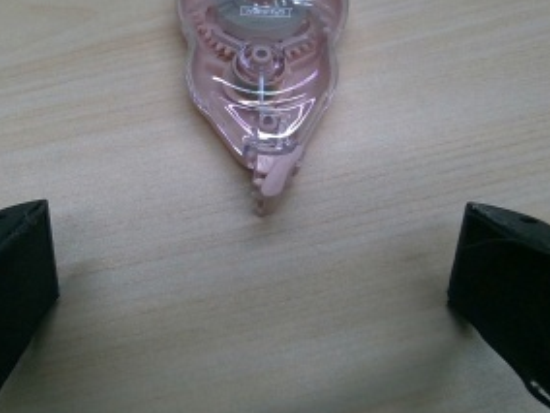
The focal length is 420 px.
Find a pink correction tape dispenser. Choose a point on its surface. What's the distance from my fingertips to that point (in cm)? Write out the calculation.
Where the fingertips would meet: pixel (250, 226), depth ≈ 11.4 cm
Pink correction tape dispenser: pixel (262, 12), depth ≈ 11.8 cm
Ahead = object depth − fingertip depth = 11.8 − 11.4 = 0.4 cm
Right of the fingertips ≈ 0.4 cm
Down from the fingertips ≈ -6.0 cm
Total distance = √(ahead² + right² + down²) = √(0.4² + 0.4² + (-6.0)²) = 6.0 cm
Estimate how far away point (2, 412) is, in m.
0.09
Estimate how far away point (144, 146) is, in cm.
11.7
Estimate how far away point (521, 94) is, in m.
0.12
